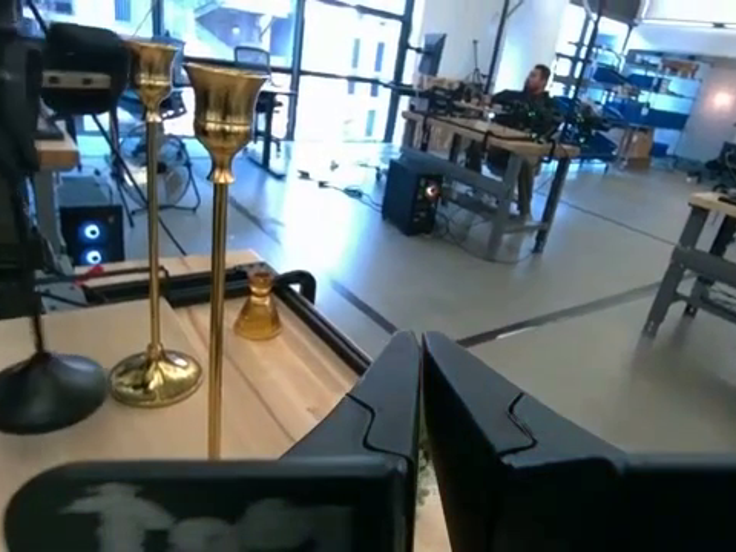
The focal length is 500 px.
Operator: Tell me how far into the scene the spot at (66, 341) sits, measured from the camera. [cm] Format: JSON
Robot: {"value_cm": 41.7}
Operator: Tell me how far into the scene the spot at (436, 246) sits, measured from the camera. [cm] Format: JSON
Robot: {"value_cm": 365.6}
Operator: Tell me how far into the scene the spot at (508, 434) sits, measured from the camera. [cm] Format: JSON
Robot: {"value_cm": 6.3}
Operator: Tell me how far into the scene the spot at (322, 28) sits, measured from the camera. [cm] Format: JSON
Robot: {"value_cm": 489.6}
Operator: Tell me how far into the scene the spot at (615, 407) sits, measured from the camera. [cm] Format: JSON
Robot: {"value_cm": 214.2}
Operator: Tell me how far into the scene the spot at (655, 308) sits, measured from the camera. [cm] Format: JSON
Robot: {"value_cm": 277.4}
